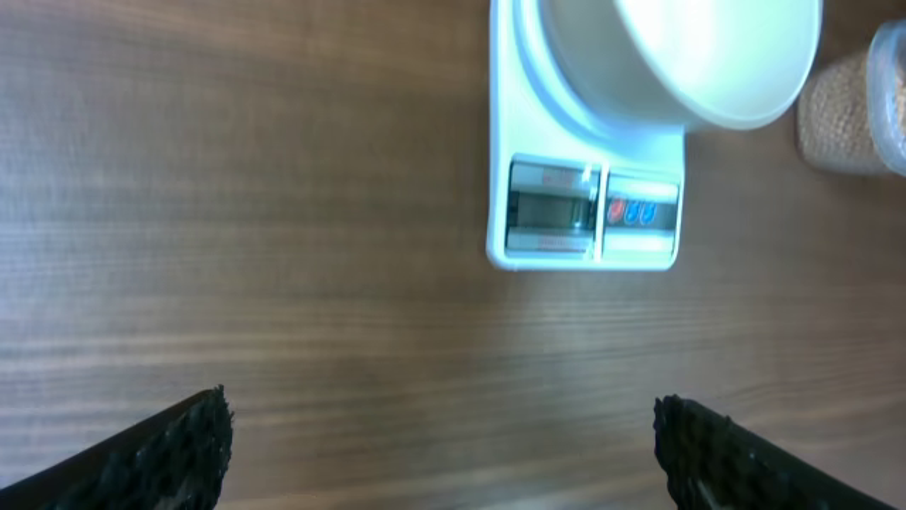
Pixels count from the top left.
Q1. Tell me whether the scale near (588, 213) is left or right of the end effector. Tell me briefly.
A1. Confirmed: right.

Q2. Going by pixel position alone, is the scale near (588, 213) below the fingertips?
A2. No.

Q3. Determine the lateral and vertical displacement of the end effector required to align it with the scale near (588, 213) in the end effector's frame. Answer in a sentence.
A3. The gripper should go 8.3 cm to the right and 2.9 cm down.

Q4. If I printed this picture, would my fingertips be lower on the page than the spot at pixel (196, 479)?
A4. No.

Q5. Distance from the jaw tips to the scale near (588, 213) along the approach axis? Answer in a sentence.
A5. I'd say 19.7 cm.

